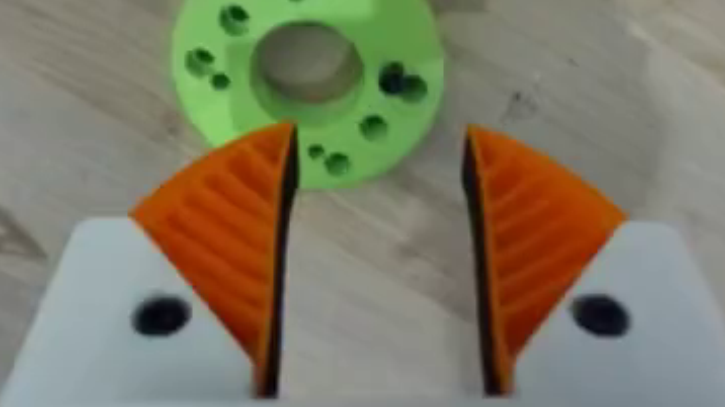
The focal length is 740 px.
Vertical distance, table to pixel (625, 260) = 15 cm
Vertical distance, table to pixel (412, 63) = 2 cm
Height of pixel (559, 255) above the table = 14 cm
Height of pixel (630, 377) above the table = 17 cm
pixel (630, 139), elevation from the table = 0 cm
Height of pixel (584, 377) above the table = 17 cm
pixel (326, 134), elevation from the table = 2 cm
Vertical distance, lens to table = 23 cm
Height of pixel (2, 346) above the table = 0 cm
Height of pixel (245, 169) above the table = 11 cm
